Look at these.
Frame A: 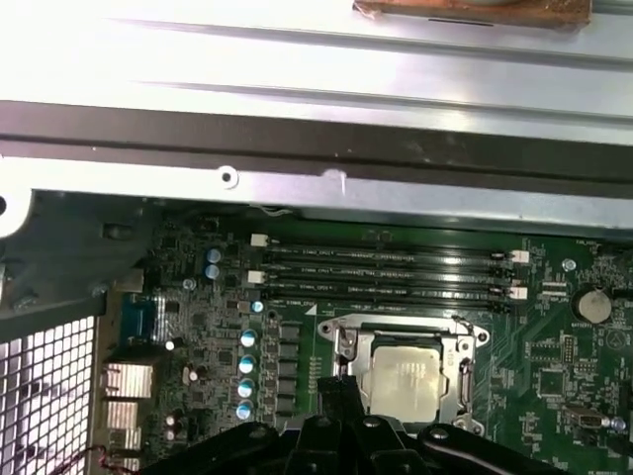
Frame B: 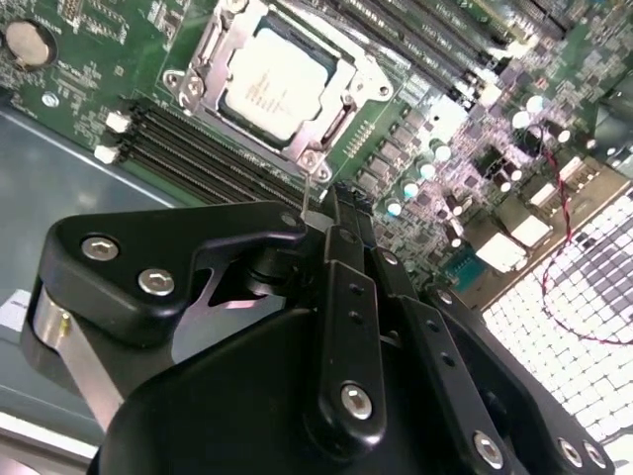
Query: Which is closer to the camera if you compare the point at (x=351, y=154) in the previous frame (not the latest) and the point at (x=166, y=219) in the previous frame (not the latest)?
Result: the point at (x=351, y=154) in the previous frame (not the latest)
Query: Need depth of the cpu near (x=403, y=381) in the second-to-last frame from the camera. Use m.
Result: 0.224 m
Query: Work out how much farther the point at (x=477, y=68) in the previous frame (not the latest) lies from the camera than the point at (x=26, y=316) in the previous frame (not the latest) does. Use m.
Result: 0.122 m
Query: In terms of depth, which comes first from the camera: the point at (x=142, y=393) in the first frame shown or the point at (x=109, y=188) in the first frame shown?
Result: the point at (x=109, y=188) in the first frame shown
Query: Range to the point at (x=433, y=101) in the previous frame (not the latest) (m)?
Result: 0.262 m
